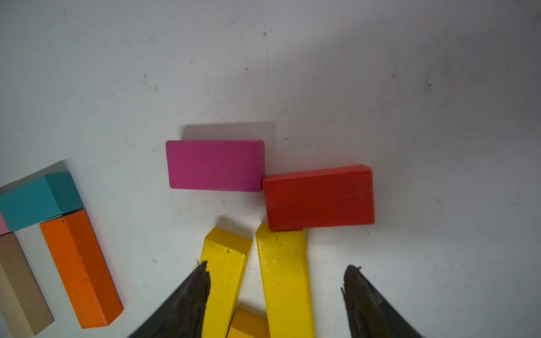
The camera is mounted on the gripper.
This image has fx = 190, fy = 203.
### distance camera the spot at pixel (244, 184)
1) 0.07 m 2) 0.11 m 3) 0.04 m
2

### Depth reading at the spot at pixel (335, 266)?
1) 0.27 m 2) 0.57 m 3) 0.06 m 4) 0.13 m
4

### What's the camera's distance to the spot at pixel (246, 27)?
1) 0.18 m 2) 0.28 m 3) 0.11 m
3

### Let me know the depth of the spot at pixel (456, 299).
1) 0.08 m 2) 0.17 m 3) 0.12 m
3

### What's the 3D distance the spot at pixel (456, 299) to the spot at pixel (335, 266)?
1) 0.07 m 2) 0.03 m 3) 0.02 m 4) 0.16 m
1

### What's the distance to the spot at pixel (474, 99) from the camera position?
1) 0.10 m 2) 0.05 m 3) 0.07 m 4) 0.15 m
1

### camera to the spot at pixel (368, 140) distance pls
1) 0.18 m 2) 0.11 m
2

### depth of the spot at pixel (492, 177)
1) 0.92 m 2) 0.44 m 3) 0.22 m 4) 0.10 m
4

